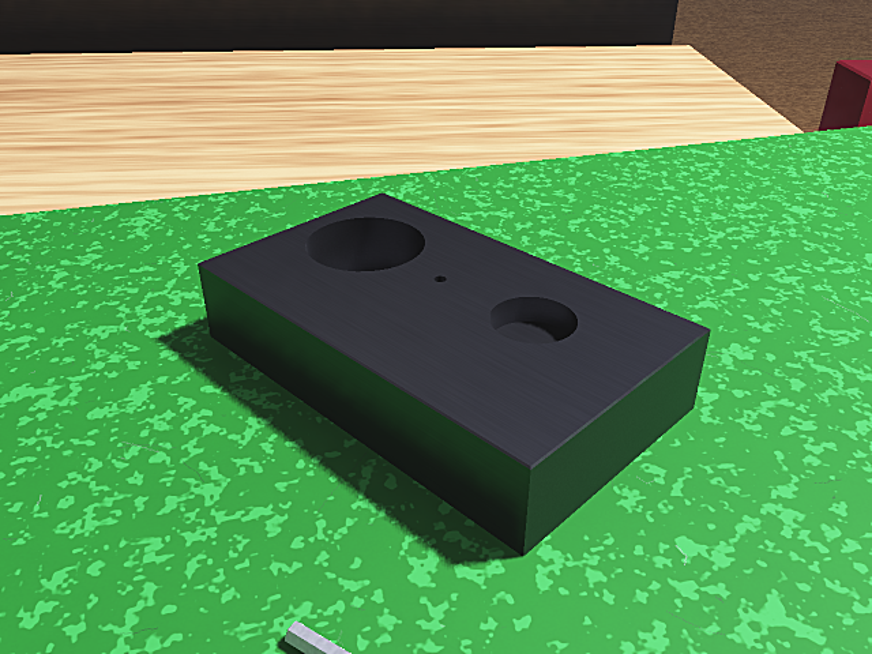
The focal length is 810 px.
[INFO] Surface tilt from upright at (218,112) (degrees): 90°
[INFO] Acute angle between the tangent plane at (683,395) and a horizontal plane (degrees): 90°
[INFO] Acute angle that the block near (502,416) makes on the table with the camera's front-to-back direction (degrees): 45°
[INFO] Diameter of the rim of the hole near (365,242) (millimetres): 42 millimetres
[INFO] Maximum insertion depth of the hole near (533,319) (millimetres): 9 millimetres
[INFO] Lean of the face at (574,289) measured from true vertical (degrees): 90°
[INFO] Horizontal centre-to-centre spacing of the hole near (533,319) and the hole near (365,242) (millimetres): 73 millimetres
